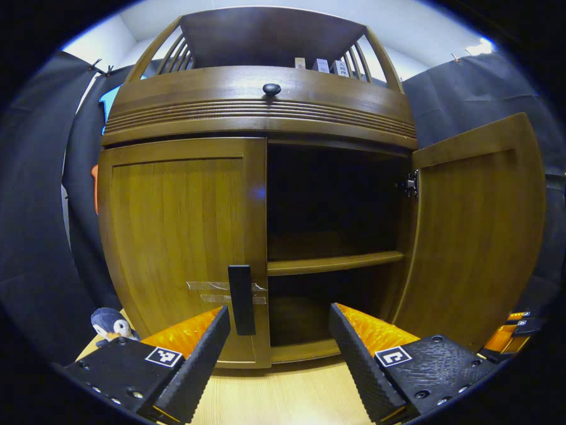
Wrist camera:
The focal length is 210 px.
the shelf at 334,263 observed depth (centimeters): 28.7
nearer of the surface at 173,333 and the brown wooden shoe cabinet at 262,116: surface at 173,333
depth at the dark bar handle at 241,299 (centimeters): 24.9
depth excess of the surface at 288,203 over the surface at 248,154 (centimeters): 29.9
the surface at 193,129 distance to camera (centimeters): 22.8
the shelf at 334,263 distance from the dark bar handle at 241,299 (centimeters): 14.9
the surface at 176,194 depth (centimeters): 24.0
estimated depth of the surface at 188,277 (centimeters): 25.7
